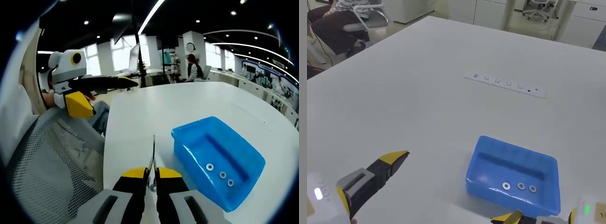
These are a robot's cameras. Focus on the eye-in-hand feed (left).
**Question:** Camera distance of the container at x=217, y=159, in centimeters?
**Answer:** around 15.3 cm

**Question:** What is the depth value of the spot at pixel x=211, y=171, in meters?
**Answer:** around 0.135 m

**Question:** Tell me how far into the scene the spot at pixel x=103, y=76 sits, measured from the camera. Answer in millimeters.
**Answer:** around 181 mm

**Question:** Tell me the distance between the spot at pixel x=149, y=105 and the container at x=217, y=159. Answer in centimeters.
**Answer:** around 32.8 cm

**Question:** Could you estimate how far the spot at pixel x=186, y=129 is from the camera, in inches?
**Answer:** around 7.1 in

